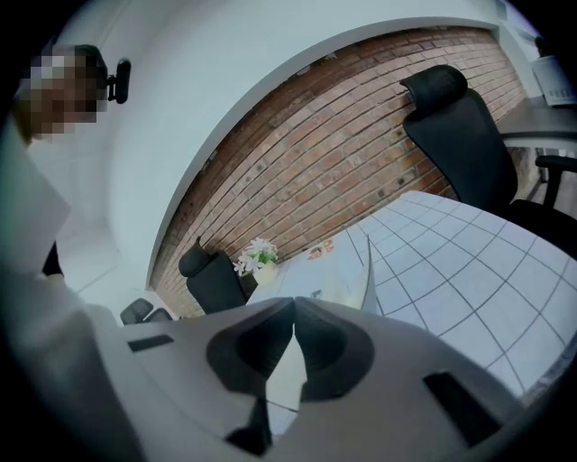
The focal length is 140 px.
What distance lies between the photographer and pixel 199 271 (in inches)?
30.30

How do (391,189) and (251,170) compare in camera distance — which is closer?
(391,189)

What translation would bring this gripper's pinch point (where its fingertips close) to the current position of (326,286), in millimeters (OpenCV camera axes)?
(95, 98, 232)

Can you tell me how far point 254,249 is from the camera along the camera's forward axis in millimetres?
551

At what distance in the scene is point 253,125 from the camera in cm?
54.2

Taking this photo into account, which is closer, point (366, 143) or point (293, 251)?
point (366, 143)

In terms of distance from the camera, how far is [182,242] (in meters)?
0.945

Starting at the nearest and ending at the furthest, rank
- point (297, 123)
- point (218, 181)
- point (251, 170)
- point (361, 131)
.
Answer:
point (361, 131) → point (297, 123) → point (251, 170) → point (218, 181)

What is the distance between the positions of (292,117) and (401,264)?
26.19 inches

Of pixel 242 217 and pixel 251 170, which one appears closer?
pixel 251 170

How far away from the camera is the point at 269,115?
0.512 meters

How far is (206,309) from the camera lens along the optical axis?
31.02 inches

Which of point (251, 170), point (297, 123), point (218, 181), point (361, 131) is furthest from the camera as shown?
point (218, 181)

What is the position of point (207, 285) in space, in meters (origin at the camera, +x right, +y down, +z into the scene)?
(-0.549, 0.361, 0.754)

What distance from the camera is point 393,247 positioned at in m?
0.290

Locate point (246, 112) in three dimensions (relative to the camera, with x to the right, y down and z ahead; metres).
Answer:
(-0.208, -0.521, 0.477)

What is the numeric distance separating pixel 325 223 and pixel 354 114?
19.99 inches

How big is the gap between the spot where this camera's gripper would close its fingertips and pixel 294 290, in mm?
343

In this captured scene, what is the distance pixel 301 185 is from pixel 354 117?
38.0cm

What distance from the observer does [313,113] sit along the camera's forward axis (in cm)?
47.7

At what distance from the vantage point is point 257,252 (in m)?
0.548

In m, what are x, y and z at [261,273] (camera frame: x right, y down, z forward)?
(-0.140, 0.192, 0.563)

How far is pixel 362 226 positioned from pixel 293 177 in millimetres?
364

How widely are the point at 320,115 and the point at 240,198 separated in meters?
0.558

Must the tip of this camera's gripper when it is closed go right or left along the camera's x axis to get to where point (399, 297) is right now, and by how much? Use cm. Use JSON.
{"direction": "right", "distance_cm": 18.8}

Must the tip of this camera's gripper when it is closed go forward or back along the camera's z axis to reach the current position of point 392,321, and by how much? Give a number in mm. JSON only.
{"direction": "back", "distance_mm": 52}

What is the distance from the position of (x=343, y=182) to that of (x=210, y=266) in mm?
853
